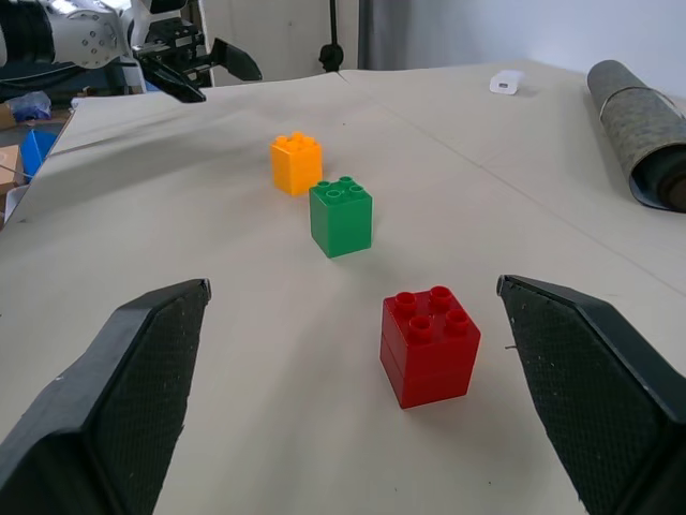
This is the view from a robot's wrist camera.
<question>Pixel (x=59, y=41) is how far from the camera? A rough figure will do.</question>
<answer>36 centimeters</answer>
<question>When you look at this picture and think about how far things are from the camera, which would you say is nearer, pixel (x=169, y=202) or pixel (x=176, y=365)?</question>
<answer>pixel (x=176, y=365)</answer>
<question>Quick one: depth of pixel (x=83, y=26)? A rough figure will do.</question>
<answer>36 centimeters</answer>
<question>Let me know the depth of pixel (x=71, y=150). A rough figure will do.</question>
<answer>45 centimeters</answer>
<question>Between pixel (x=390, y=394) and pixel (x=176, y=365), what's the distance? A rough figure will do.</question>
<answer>13 centimeters</answer>
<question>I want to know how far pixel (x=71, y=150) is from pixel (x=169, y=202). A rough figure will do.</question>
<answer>19 centimeters</answer>
